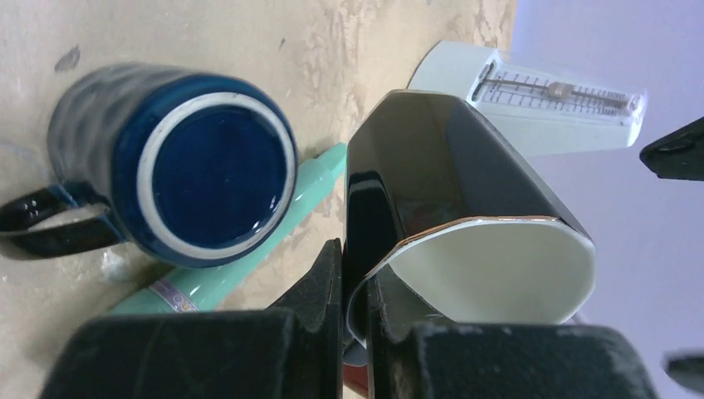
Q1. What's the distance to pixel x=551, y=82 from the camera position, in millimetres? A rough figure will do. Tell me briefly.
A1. 328 mm from the camera.

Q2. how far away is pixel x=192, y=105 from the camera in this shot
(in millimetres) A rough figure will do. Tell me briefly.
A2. Somewhere near 131 mm.

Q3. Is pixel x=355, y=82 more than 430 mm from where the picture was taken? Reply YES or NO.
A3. NO

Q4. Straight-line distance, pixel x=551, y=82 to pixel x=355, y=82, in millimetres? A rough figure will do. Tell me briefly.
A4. About 180 mm apart.

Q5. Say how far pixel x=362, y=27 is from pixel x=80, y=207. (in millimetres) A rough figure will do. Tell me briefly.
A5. 241 mm

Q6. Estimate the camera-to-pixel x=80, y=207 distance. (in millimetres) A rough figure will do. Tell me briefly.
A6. Looks like 180 mm.

